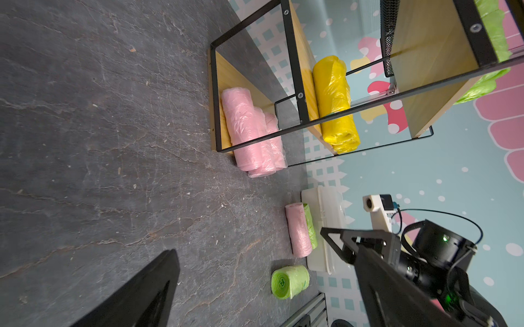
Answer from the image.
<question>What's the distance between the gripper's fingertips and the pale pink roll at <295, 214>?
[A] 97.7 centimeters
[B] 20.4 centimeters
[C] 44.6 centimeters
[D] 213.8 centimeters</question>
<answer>[C]</answer>
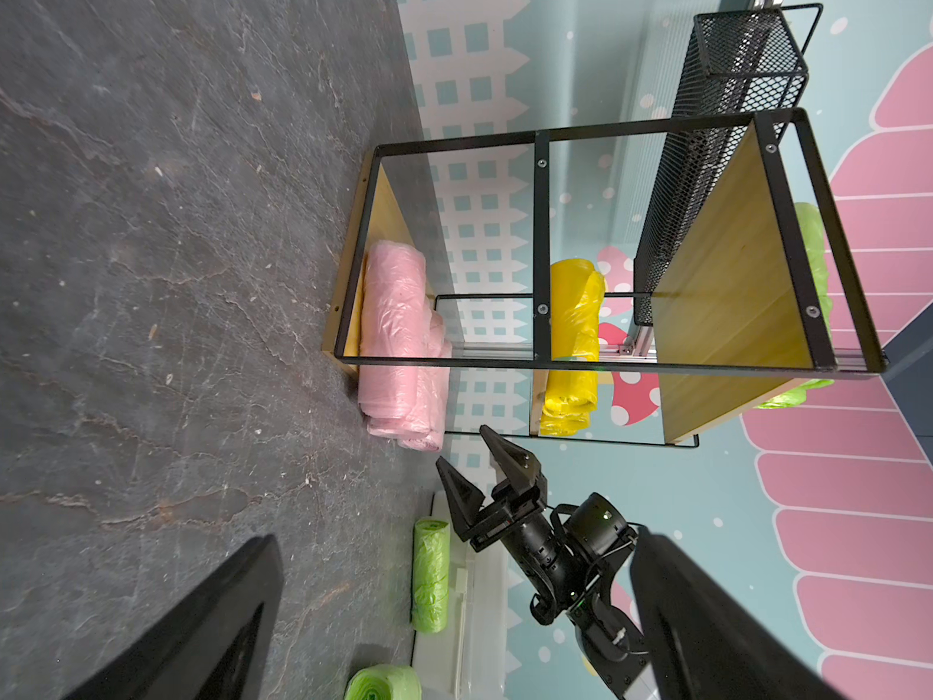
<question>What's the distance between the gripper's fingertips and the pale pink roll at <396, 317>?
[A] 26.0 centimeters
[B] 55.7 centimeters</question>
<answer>[A]</answer>
